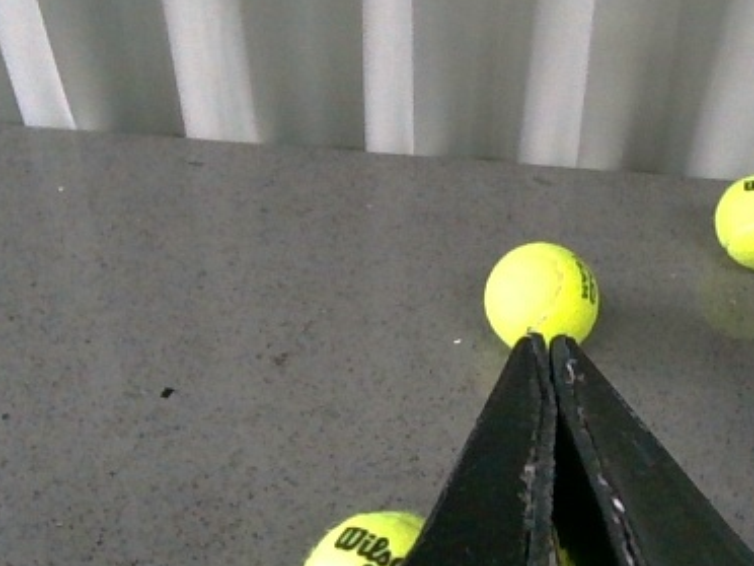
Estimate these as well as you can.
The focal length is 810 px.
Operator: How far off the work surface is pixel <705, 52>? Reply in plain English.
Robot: It's 0.110 meters up.
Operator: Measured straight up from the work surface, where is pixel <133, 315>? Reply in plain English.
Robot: It's 0.000 meters up.
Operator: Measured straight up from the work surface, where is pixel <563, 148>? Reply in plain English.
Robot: Its height is 0.019 meters.
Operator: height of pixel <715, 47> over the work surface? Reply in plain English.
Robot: Its height is 0.116 meters.
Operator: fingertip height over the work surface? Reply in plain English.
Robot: The drop is 0.265 meters.
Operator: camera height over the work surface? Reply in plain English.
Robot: It's 0.336 meters up.
